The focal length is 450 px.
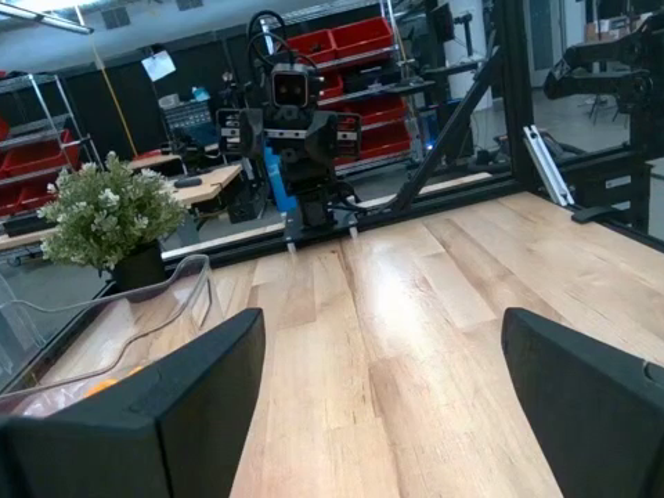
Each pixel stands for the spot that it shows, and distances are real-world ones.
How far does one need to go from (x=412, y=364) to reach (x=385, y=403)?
2.06 inches

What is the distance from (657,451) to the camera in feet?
0.196

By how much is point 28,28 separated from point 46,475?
4833 mm

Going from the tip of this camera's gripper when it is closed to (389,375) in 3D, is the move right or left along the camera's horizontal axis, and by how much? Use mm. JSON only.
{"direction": "right", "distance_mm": 37}

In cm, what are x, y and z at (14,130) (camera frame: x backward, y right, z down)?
(-359.5, -250.4, -93.3)

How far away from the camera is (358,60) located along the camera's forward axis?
3.528m

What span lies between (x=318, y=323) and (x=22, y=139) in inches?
157.30

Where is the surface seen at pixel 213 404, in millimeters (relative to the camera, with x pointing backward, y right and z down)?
(-76, -20, 26)

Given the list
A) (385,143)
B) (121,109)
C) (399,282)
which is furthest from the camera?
(121,109)

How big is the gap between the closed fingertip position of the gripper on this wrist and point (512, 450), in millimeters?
238

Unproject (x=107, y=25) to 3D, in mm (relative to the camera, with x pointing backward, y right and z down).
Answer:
(-3777, -1870, -1860)

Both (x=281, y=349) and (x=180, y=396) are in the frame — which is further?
(x=281, y=349)

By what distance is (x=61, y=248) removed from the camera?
24.69 inches

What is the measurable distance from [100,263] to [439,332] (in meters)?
0.477

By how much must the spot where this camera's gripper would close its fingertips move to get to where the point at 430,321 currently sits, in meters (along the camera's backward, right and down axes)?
(-0.349, 0.088, 0.055)

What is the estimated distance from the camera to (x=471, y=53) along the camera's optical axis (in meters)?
3.626

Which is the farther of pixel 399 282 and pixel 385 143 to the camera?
pixel 385 143

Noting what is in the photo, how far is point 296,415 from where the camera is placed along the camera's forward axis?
1.230ft

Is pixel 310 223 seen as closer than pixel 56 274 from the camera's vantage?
Yes

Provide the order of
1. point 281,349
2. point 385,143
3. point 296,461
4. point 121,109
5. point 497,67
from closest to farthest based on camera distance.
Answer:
point 296,461 < point 281,349 < point 497,67 < point 385,143 < point 121,109

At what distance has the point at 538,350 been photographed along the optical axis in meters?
0.089

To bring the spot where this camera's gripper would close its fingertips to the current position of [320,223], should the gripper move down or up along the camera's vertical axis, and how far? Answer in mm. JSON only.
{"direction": "up", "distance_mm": 63}

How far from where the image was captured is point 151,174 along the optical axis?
695mm

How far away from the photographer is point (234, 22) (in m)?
3.823

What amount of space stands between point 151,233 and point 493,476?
1.827ft

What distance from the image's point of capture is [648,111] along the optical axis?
0.732m

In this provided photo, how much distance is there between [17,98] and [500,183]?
4.190 metres
